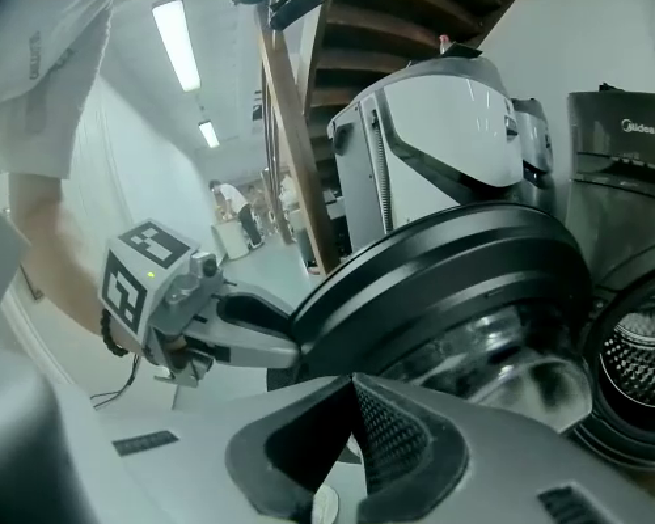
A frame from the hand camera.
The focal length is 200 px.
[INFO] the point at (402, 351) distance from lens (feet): 0.4
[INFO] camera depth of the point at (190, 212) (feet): 8.2
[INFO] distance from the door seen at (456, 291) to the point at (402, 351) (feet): 0.2
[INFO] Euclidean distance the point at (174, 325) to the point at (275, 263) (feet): 8.4
